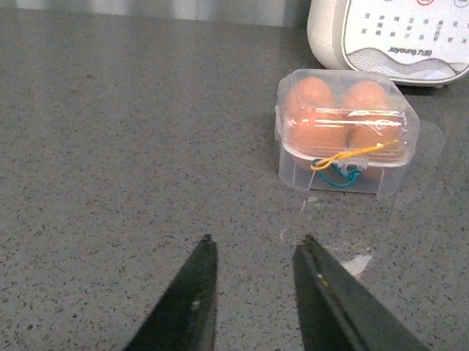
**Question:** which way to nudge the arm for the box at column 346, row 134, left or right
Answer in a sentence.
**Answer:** The box at column 346, row 134 is positioned to the gripper's right.

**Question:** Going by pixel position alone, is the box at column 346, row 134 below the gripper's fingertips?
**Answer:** No.

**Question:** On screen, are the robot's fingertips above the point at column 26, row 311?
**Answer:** Yes.

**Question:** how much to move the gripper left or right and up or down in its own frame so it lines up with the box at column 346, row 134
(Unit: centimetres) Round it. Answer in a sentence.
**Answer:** The alignment correction needed for the box at column 346, row 134 in gripper coordinates is 9 cm right and 7 cm down.

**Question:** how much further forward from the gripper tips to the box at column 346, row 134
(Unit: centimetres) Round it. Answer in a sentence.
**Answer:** Along where the gripper points, the separation between its tips and the box at column 346, row 134 is 20 cm.

